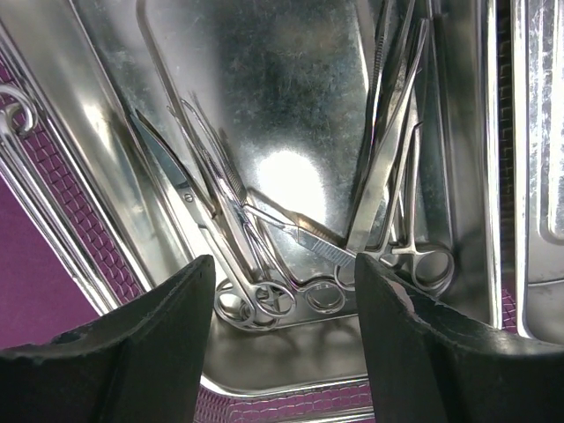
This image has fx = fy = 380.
Camera distance of the slim tweezers near 385,162?

About 17.5 cm from the camera.

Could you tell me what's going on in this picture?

Two dark gripper fingers reach over a shiny metal tray holding scissor-handled instruments and other slender metal tools, with wire mesh and part of another tray around it.

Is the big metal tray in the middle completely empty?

No, it isn't.

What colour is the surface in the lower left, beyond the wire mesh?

It is a deep purple.

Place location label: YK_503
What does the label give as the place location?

YK_503

